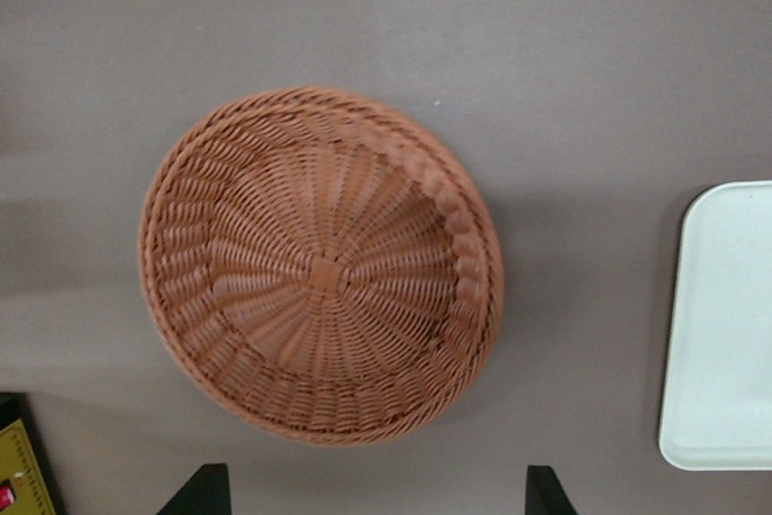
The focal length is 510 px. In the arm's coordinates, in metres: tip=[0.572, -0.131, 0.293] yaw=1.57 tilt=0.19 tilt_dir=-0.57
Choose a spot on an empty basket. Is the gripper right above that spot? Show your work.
Empty basket: at (319, 278)
Going straight down, the gripper lands at: (436, 268)
Offset right in the image ≈ -0.102 m
Offset up in the image ≈ -0.011 m
Image right, in the arm's axes = (cos(yaw), sin(yaw)) = (cos(1.57), sin(1.57)) = (0.001, 1.000)
Image up, in the arm's axes = (-sin(yaw), cos(yaw)) = (-1.000, 0.001)
Move = offset right × image right + offset up × image up = -0.102 × (0.001, 1.000) + (-0.011) × (-1.000, 0.001) = (0.011, -0.102) m
Goal = tip + move = (0.572, -0.131) + (0.011, -0.102) = (0.583, -0.233) m
Distance to move = √(0.011² + (-0.102)²) = 0.103 m
Lined up (within 0.02 m)? 0.103 ≥ 0.02, so no
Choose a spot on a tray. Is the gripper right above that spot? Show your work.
Tray: at (754, 330)
Going straight down, the gripper lands at: (436, 268)
Offset right in the image ≈ 0.273 m
Offset up in the image ≈ -0.056 m
Image right, in the arm's axes = (cos(yaw), sin(yaw)) = (cos(1.57), sin(1.57)) = (0.001, 1.000)
Image up, in the arm's axes = (-sin(yaw), cos(yaw)) = (-1.000, 0.001)
Move = offset right × image right + offset up × image up = 0.273 × (0.001, 1.000) + (-0.056) × (-1.000, 0.001) = (0.056, 0.273) m
Goal = tip + move = (0.572, -0.131) + (0.056, 0.273) = (0.628, 0.142) m
Distance to move = √(0.056² + 0.273²) = 0.279 m
Lined up (within 0.02 m)? 0.279 ≥ 0.02, so no
